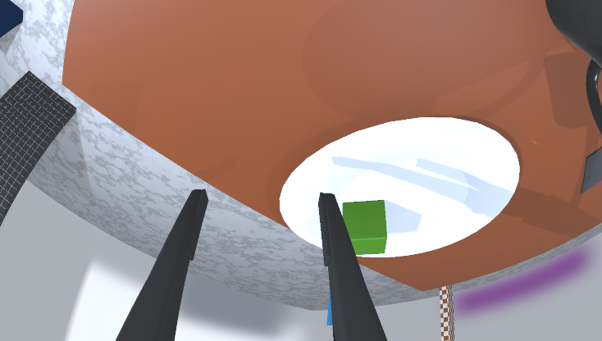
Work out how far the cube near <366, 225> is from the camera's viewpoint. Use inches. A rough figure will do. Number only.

8

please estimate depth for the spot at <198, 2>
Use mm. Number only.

105

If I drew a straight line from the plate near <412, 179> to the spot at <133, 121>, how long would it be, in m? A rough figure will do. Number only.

0.25

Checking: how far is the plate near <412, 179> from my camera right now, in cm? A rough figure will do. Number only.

20

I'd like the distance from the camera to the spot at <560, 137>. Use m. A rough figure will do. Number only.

0.14

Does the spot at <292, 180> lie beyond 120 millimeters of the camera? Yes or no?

yes

